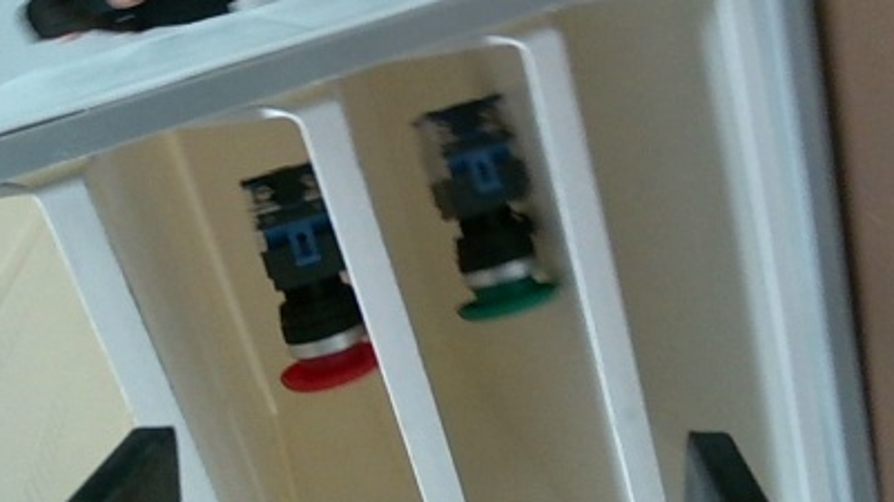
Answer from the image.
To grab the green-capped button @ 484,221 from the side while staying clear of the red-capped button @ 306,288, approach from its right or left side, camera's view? right
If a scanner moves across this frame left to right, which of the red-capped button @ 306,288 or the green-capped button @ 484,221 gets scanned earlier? the red-capped button
